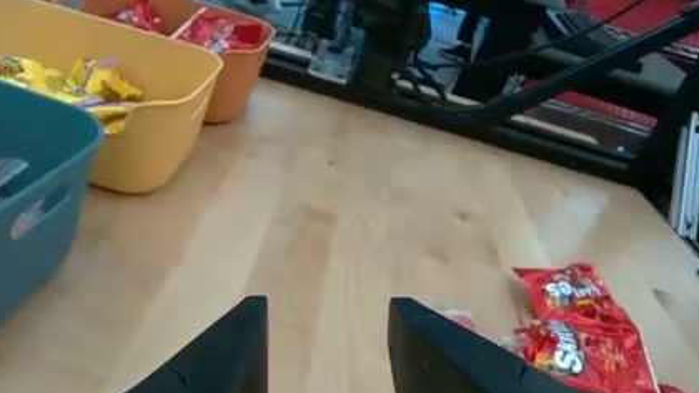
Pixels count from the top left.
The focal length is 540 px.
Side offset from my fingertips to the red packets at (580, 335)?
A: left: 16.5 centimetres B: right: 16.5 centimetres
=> B
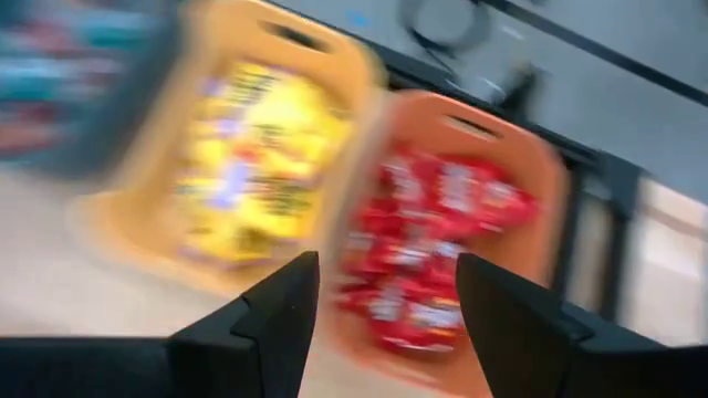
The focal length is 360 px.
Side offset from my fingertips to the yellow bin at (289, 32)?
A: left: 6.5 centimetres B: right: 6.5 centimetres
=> A
